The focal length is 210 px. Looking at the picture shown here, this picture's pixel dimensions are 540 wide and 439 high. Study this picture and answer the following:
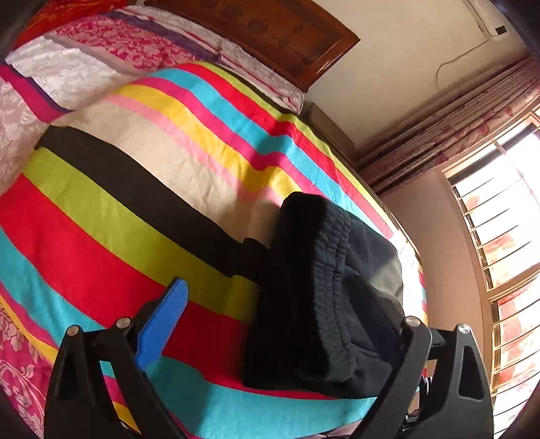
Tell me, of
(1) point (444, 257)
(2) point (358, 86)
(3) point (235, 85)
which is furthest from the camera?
(2) point (358, 86)

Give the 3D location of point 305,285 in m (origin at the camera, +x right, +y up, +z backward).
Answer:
(0.028, -0.053, -0.161)

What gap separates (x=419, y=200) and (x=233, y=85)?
119.5 cm

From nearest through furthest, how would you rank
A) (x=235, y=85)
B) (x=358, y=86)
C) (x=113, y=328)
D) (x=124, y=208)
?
(x=113, y=328) → (x=124, y=208) → (x=235, y=85) → (x=358, y=86)

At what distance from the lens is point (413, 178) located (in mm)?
1079

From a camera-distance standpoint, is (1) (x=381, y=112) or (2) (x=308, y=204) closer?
(2) (x=308, y=204)

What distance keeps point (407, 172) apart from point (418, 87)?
744 mm

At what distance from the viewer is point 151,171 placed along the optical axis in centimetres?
18.9

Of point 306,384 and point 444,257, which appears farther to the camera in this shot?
point 444,257

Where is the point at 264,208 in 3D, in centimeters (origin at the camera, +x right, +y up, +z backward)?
(-0.7, 1.4, -26.1)

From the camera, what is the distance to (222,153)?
11.05 inches

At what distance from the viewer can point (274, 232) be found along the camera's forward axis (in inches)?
8.78

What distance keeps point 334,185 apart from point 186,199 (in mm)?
309

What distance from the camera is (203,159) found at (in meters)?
0.25

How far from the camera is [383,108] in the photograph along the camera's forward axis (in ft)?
4.13

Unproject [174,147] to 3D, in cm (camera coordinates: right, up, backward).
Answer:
(-11.4, 8.6, -22.2)

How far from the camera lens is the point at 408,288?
1.651 ft

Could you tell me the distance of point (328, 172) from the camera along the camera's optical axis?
42.7cm

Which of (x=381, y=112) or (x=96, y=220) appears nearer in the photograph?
(x=96, y=220)

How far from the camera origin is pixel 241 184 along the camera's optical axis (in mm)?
284

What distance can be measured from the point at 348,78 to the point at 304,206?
146.9 cm

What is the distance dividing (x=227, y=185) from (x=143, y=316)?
0.21 meters

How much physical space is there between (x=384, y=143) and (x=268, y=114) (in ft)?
4.31
